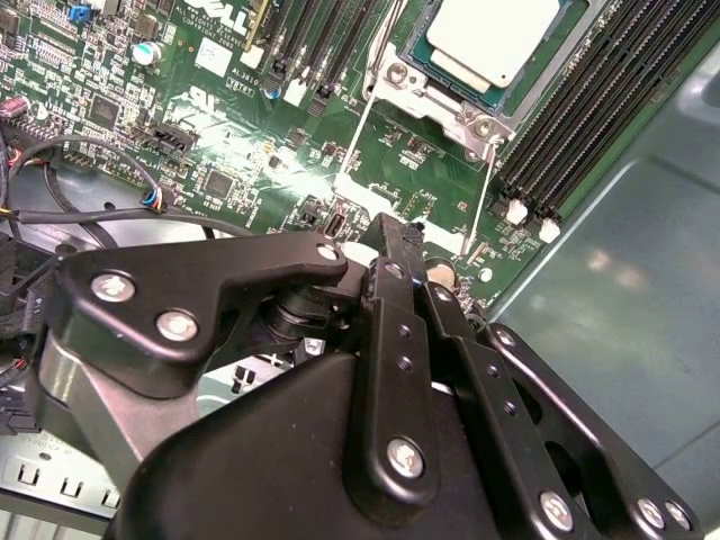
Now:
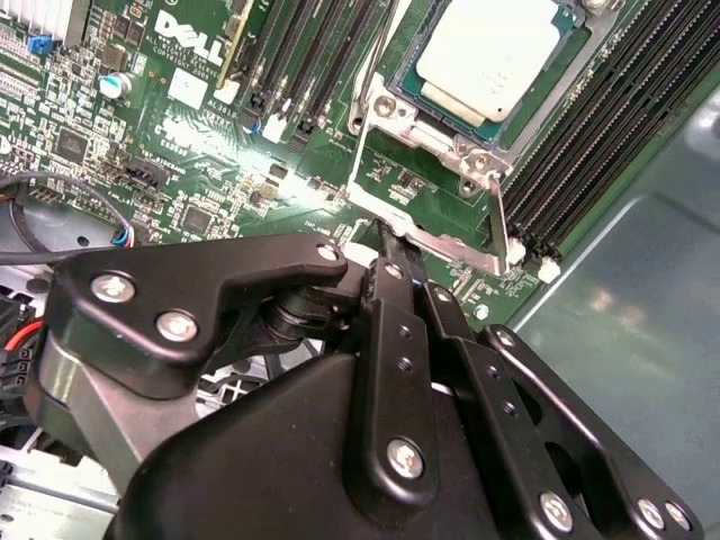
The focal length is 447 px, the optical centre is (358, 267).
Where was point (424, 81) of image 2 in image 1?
[434, 49]
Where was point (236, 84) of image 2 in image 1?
[261, 51]
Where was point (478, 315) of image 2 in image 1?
[482, 278]
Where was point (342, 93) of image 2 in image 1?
[357, 62]
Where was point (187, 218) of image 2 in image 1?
[209, 182]
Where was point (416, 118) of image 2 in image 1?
[426, 85]
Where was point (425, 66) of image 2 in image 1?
[435, 35]
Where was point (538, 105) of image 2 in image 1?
[539, 73]
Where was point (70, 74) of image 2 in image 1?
[104, 43]
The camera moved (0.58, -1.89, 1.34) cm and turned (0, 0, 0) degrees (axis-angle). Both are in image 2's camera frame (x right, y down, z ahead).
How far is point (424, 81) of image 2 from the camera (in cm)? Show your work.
In image 1: (434, 49)
Lens distortion: small
Corrected for the turn = (434, 49) rotated by (0, 0, 0) degrees = (434, 49)
Shift in y = 49 - 81 = -32 px
Pixels from centre = 49 - 267 = -218 px
Depth = (focal length * move down - pixels from centre * move ahead) / shift = (447 * (-1.89) - (-218) * 1.34) / (-32) = (-844.83 - (-292.12)) / (-32) = -552.71 / (-32) = 17.3 cm
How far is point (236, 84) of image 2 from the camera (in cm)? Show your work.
In image 1: (261, 51)
Lens distortion: small
Corrected for the turn = (261, 51) rotated by (0, 0, 0) degrees = (261, 51)
Shift in y = 51 - 84 = -33 px
Pixels from centre = 51 - 267 = -216 px
Depth = (focal length * move down - pixels from centre * move ahead) / shift = (447 * (-1.89) - (-216) * 1.34) / (-33) = (-844.83 - (-289.44)) / (-33) = -555.39 / (-33) = 16.8 cm
